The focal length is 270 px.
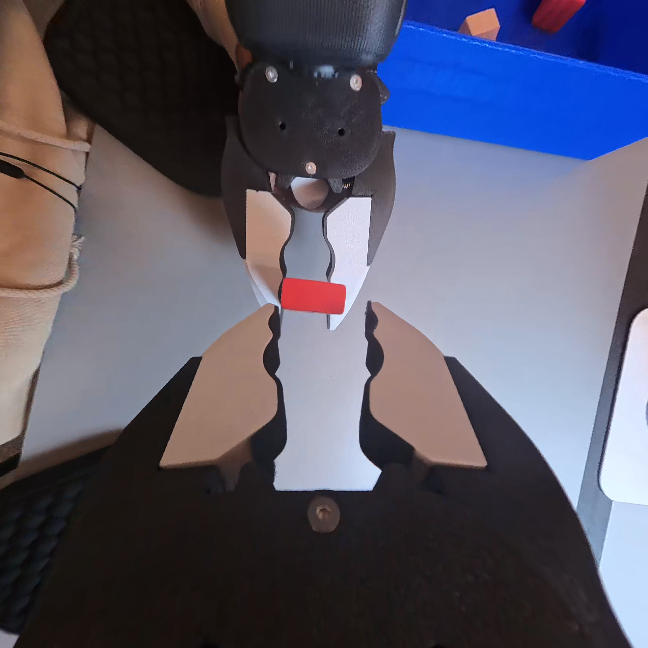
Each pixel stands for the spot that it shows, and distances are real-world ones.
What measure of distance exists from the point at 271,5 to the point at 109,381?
279 millimetres

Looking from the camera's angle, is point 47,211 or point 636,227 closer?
point 47,211

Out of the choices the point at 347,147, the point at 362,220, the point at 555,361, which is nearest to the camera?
the point at 347,147

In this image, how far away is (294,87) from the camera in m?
0.13

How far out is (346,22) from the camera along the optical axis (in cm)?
6.4

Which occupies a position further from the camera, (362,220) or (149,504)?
(362,220)

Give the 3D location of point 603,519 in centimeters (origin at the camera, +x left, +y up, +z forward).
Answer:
(-32.5, -22.8, 31.7)

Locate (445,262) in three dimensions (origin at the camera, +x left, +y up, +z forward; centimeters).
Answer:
(-12.5, 6.4, 28.0)

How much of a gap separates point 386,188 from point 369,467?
254 mm

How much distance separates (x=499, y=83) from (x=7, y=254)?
36.5 cm

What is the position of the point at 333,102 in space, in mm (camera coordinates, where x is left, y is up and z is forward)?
(-5, 109, 134)

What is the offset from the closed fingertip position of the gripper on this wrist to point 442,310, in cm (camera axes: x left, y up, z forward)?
(-12.3, 0.6, 13.7)

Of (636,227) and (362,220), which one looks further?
(636,227)

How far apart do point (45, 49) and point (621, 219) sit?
0.57m

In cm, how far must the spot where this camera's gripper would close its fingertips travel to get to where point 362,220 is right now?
6.1

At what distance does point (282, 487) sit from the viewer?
0.868ft

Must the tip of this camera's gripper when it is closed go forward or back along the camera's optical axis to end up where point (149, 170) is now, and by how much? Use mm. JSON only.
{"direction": "forward", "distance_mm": 94}

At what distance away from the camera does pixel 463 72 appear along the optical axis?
19.3 centimetres

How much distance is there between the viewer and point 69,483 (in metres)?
0.22

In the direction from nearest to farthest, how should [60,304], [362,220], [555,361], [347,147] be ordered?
[347,147]
[362,220]
[60,304]
[555,361]

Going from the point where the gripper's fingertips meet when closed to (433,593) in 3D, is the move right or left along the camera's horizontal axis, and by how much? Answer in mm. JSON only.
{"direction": "right", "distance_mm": 17}

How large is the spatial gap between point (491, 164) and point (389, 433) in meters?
0.33

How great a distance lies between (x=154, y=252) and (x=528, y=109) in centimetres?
34.0

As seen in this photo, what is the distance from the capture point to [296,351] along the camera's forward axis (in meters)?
0.26

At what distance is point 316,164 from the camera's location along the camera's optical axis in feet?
0.47

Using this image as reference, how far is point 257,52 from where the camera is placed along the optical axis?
7.4 cm

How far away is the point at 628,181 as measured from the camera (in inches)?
12.09
